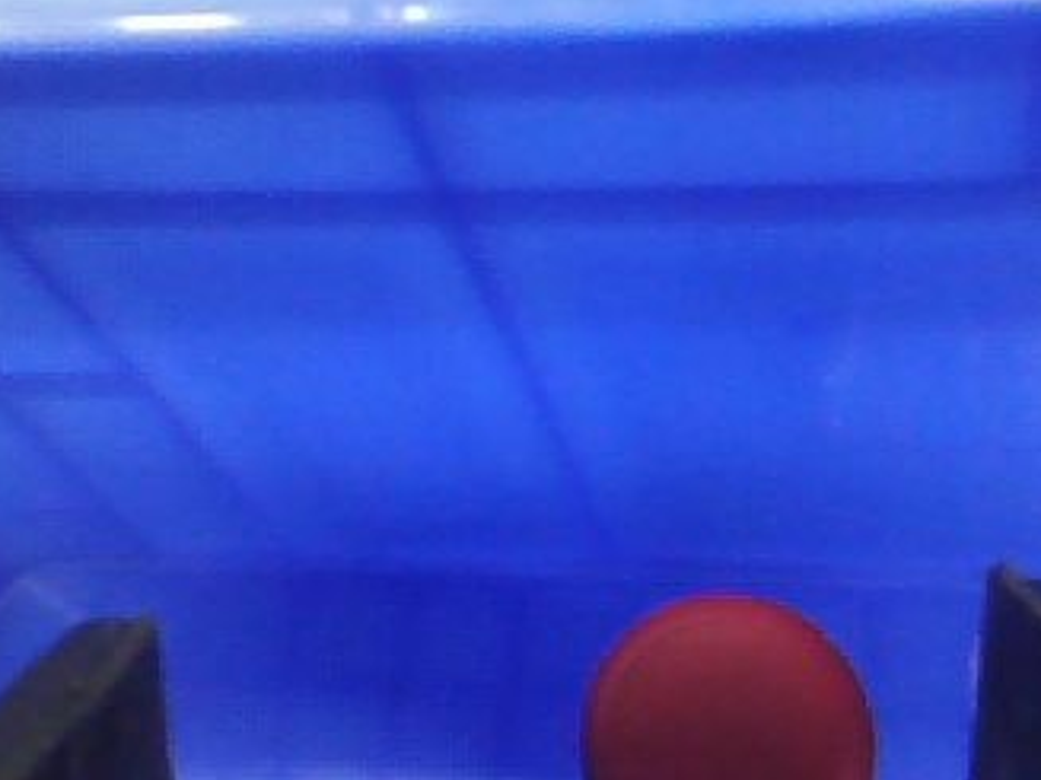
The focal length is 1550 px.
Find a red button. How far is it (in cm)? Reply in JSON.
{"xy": [727, 721], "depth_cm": 20.2}
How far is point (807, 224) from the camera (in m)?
0.187
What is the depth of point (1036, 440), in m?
0.228
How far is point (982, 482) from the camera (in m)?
0.242
